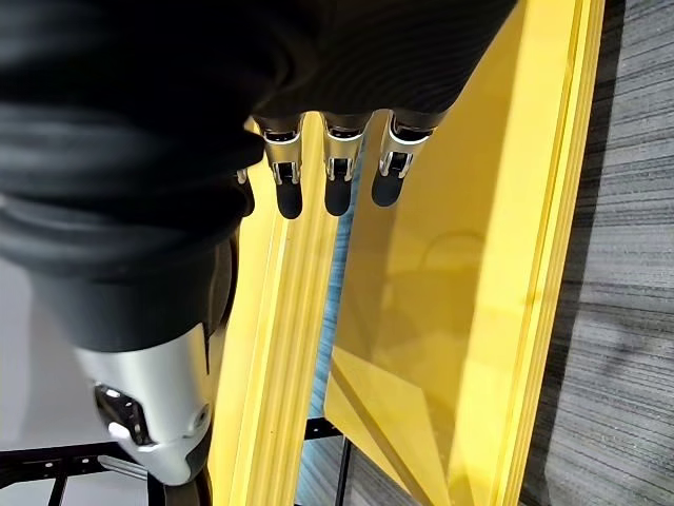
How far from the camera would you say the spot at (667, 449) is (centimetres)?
Around 38.7 centimetres

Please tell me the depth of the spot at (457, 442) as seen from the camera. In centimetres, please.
Around 46.0 centimetres

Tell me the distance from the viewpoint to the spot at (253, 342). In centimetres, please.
Around 21.4 centimetres

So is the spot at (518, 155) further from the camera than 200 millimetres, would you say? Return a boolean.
True

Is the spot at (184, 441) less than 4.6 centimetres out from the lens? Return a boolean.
False

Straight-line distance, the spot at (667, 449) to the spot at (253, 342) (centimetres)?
Around 51.9 centimetres

